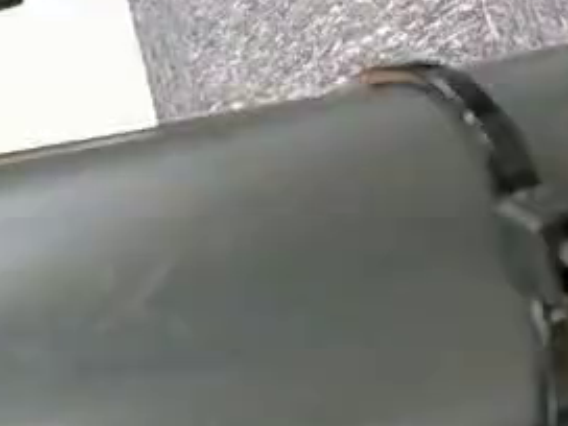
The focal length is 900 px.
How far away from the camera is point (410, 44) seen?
2.582 ft

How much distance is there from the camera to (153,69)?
114.3 cm

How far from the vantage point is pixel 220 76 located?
1.03 m

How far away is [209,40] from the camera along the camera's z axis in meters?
1.03

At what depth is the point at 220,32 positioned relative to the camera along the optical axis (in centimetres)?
101.4

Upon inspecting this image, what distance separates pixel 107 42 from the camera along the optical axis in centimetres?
112.9

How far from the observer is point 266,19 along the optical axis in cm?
94.5
